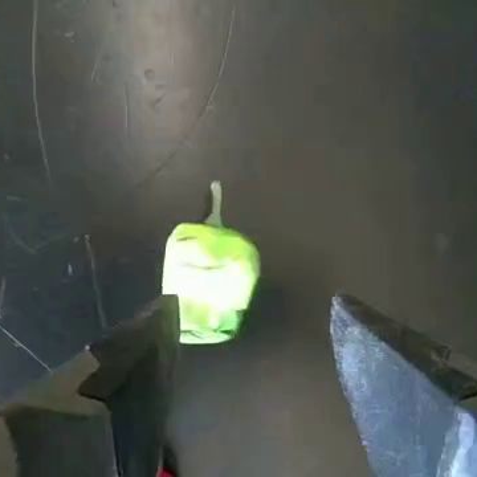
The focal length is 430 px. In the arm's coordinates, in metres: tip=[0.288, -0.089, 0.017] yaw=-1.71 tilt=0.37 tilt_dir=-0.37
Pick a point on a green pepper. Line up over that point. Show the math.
Green pepper: pixel (211, 278)
Going straight down, the gripper lands at: (248, 305)
Error right in the picture ≈ -0.012 m
Error up in the picture ≈ 0.009 m
Picture right, in the arm's axes = (cos(yaw), sin(yaw)) = (cos(-1.71), sin(-1.71)) = (-0.139, -0.990)
Picture up, in the arm's axes = (-sin(yaw), cos(yaw)) = (0.990, -0.139)
Move = error right × picture right + error up × picture up = -0.012 × (-0.139, -0.990) + 0.009 × (0.990, -0.139) = (0.011, 0.011) m
Target = tip + move = (0.288, -0.089) + (0.011, 0.011) = (0.299, -0.078) m
Distance to move = √(0.011² + 0.011²) = 0.016 m
Lined up already (within 0.02 m)? 0.016 < 0.02, so yes
